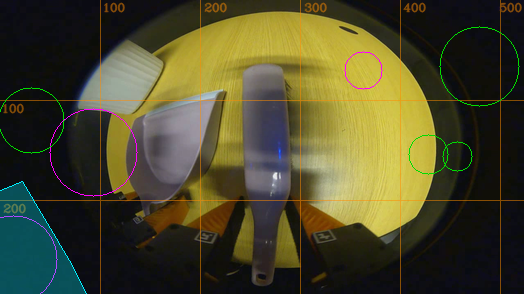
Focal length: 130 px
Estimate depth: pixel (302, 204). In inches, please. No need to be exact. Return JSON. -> {"result_in": 5}
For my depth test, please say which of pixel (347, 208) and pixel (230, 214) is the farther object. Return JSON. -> {"result": "pixel (347, 208)"}
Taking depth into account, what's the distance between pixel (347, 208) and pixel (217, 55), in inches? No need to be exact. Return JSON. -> {"result_in": 12}
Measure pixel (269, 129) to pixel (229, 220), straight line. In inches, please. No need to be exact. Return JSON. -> {"result_in": 4}
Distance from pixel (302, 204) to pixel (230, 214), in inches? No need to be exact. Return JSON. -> {"result_in": 3}
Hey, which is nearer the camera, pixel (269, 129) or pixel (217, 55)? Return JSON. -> {"result": "pixel (269, 129)"}
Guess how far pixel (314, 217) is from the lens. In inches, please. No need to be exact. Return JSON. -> {"result_in": 4}
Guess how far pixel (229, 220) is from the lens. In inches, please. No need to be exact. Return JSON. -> {"result_in": 4}
